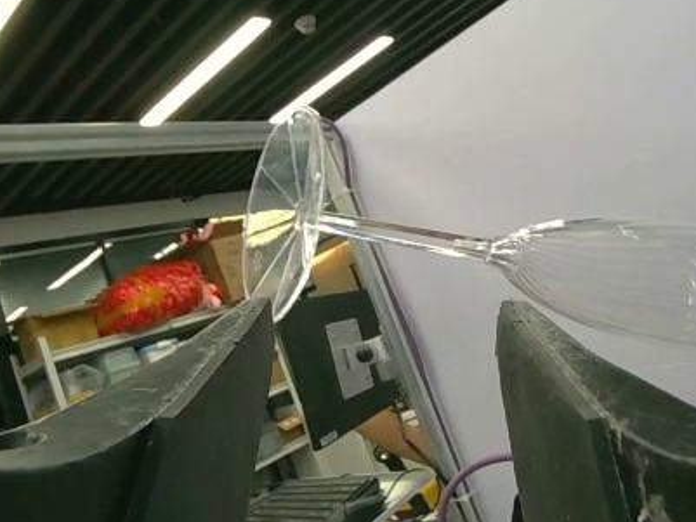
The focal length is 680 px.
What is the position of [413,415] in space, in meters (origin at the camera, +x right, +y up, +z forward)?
(0.100, -0.231, 1.031)

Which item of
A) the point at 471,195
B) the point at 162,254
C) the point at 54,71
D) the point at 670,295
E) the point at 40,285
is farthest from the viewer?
the point at 162,254

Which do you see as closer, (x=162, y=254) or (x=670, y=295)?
(x=670, y=295)

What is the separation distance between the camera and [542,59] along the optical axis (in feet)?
2.64

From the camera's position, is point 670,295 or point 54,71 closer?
point 670,295

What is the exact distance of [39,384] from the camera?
3610 mm

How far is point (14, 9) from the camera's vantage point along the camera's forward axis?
2.22 metres

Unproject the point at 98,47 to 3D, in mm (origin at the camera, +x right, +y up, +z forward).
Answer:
(-984, 844, 2714)

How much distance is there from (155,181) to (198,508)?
163.74 inches

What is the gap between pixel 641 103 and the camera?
0.74 m

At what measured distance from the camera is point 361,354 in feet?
3.43

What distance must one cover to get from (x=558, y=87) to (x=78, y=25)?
7.268 feet

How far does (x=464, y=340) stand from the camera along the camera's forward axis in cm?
95.6

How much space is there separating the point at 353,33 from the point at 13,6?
5.507ft

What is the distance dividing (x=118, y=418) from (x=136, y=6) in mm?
2748

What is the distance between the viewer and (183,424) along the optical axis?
0.09 metres

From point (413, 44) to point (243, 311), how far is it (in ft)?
12.57

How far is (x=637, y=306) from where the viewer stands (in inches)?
9.07

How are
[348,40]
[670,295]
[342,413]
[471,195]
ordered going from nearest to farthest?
[670,295] → [471,195] → [342,413] → [348,40]

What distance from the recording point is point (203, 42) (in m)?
2.95

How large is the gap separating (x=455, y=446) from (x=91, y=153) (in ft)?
2.07

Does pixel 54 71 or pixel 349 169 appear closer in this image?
pixel 349 169

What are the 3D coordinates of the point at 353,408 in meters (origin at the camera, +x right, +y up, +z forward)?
(0.009, -0.218, 1.025)
